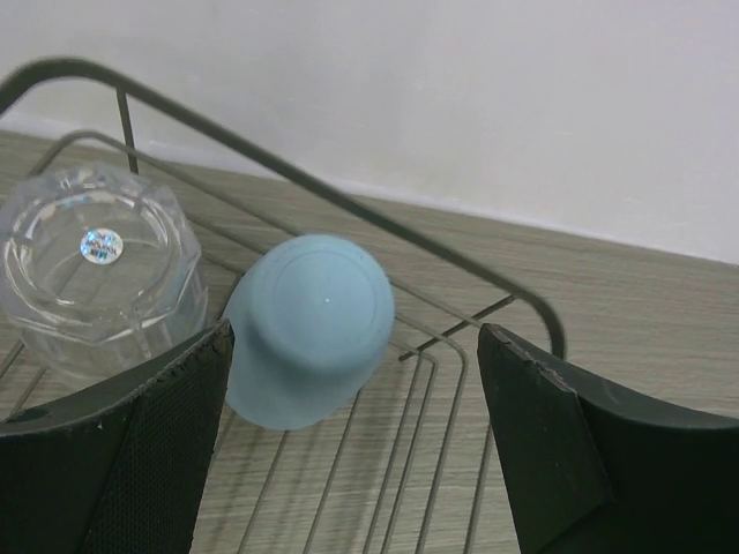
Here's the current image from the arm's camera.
How far into the scene is the point at (x=594, y=487), counting from the camera?
Roughly 0.079 m.

How far from the camera would you say the point at (x=523, y=201) is?
Estimated at 0.360 m.

What's the camera's distance to the point at (x=303, y=88)?
0.255 m or so.

At what distance from the camera does the point at (x=370, y=136) appear?
Roughly 0.293 m from the viewpoint.

Distance of the point at (x=545, y=299) from the lens?
Approximately 0.358 m.

whats closer to the camera the point at (x=9, y=341) or the point at (x=611, y=296)
The point at (x=9, y=341) is closest.

Find the distance between the point at (x=303, y=88) and the point at (x=9, y=341).
The distance is about 0.204 m.

